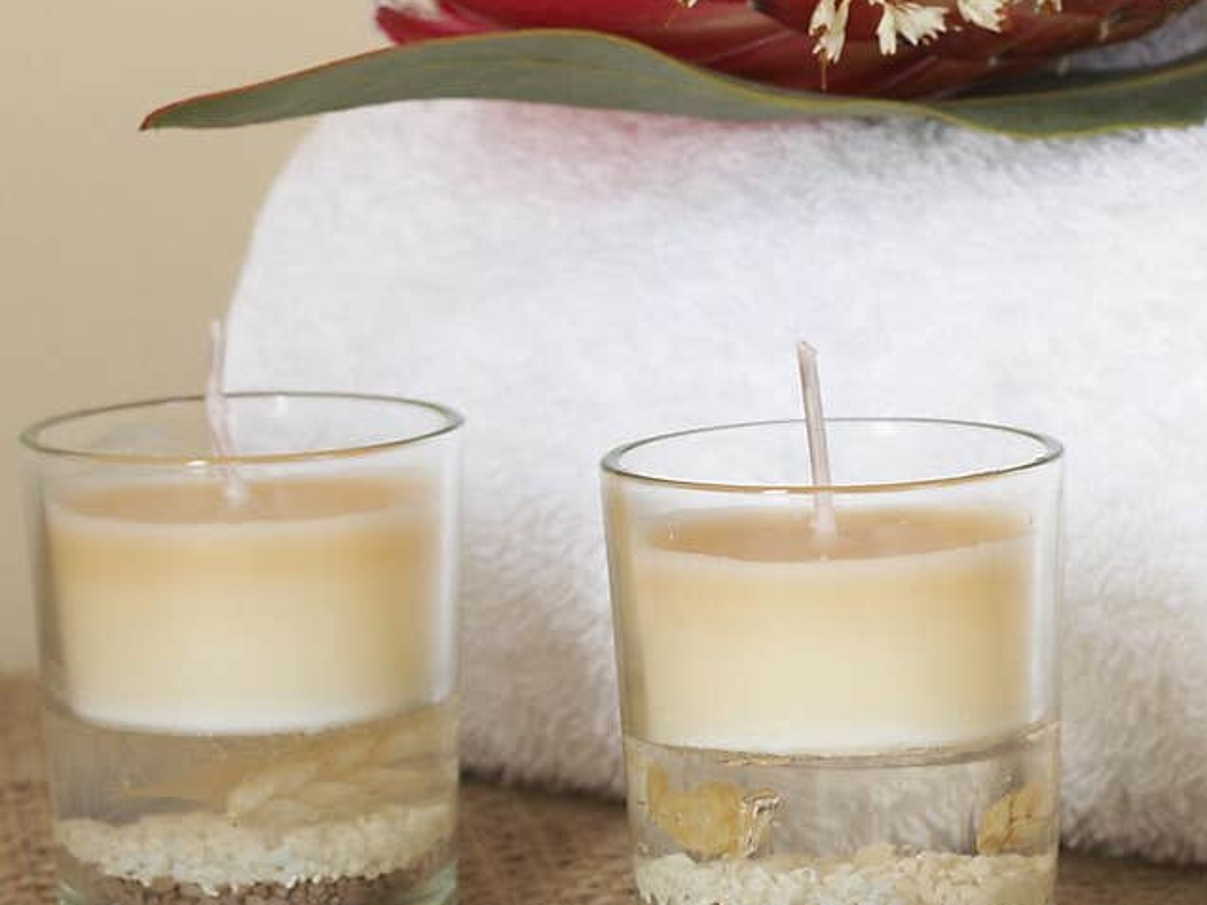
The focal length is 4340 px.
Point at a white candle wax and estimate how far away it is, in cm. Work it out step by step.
Position in the image: (832, 627)
Endpoints: (627, 636), (1031, 627)
Size in pixels = sqrt((1031 - 627)^2 + (636 - 627)^2) = 404 px
Physical size: about 4.7 cm
Distance from the camera = focal length * physical size / size in pixels = 4340 * 4.7 / 404 = 50.5 cm
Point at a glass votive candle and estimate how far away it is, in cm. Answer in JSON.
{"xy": [247, 691], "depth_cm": 52.7}
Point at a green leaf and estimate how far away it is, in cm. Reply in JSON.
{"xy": [744, 103], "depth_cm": 56.6}
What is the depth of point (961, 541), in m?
0.503
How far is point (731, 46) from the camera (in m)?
0.576
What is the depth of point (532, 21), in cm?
57.5
